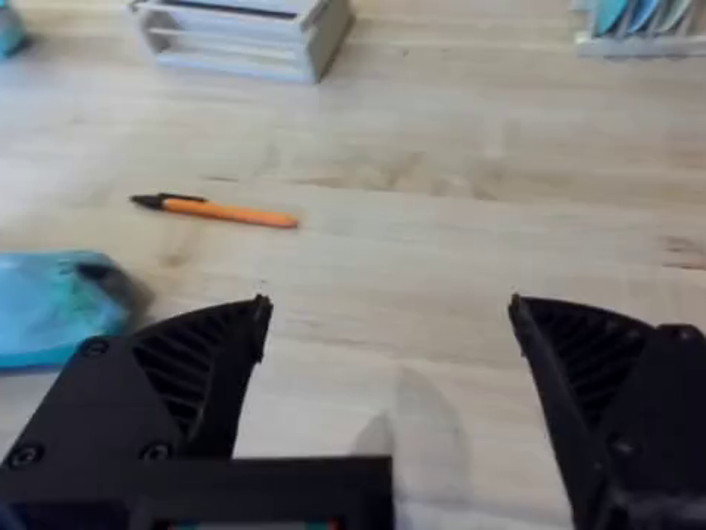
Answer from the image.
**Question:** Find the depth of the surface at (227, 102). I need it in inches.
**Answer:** 19.8 inches

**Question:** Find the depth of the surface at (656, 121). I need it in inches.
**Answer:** 16.6 inches

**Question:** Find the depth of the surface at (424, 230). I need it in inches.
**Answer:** 15.8 inches

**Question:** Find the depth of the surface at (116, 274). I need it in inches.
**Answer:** 15.1 inches

